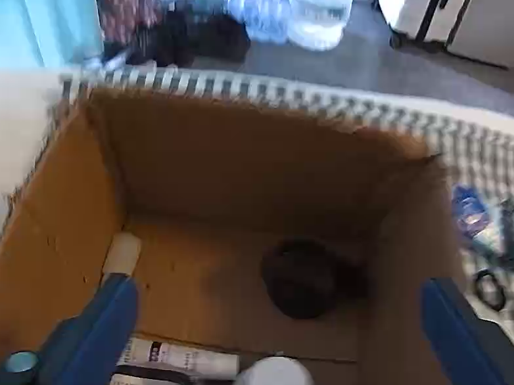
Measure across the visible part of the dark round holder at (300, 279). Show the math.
Actual size ≈ 6.3 cm
Edge pixels: (294, 238), (331, 311)
Apparent size = √((331 − 294)² + (311 − 238)²) = 82 px
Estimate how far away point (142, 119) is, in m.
0.24
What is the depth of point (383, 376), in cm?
23.1
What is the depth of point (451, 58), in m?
1.73
